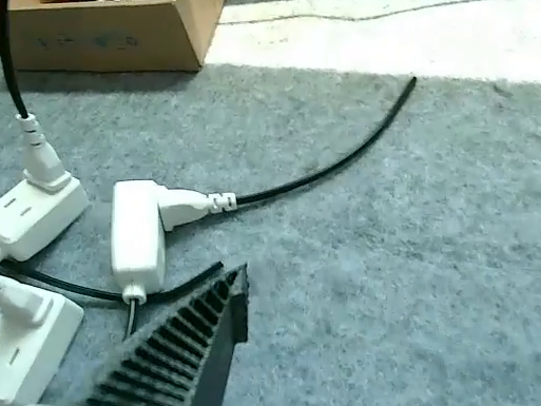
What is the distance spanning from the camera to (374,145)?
24.9 centimetres

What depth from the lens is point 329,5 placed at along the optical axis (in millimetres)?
319

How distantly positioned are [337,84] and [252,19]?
0.090 metres

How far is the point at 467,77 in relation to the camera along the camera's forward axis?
0.863ft

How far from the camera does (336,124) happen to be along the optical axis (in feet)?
0.856

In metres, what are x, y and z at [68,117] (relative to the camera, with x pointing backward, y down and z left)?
(-0.304, -0.054, 0.129)

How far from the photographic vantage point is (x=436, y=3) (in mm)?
301

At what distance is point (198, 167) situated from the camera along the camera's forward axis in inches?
10.32

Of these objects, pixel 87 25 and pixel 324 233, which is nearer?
pixel 324 233

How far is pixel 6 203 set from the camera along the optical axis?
0.786 ft

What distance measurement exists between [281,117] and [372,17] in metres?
0.096

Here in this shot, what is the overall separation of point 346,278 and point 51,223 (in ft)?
0.489

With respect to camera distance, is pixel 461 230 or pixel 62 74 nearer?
pixel 461 230

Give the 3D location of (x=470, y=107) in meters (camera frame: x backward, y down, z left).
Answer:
(-0.251, -0.050, -0.105)

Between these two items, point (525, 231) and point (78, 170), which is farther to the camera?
point (78, 170)

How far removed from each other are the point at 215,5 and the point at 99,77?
0.301 feet

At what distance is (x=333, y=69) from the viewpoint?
0.286m
